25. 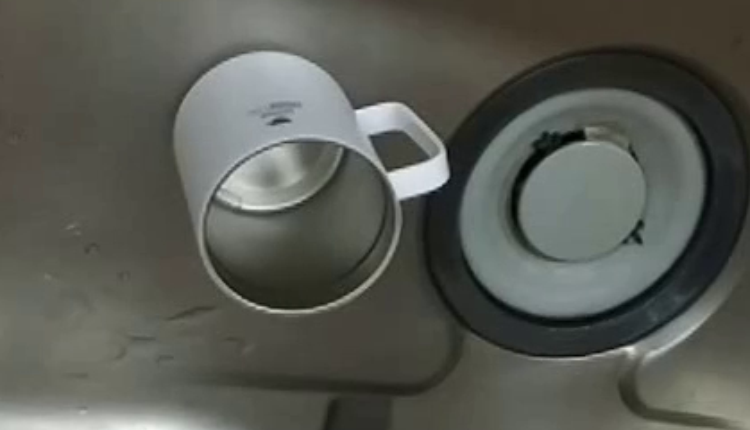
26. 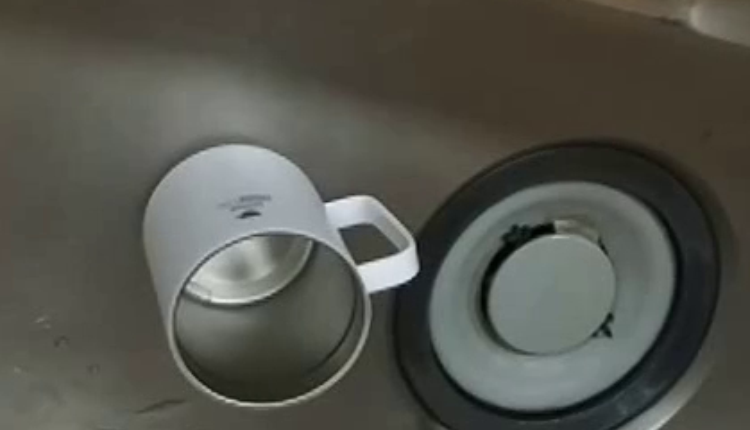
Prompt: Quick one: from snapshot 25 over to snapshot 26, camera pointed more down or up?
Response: Up.

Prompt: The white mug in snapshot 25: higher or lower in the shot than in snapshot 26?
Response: Higher.

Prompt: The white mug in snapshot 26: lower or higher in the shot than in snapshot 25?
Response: Lower.

